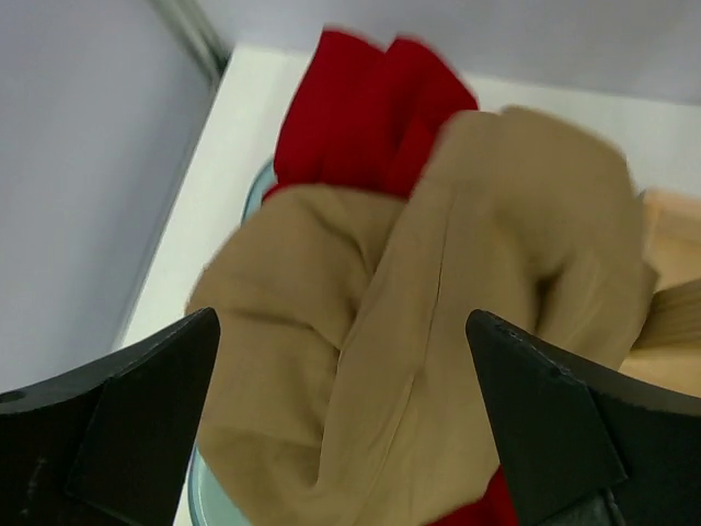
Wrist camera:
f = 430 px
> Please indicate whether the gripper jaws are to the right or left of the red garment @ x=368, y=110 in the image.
left
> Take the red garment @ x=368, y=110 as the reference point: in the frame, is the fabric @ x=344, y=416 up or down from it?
down
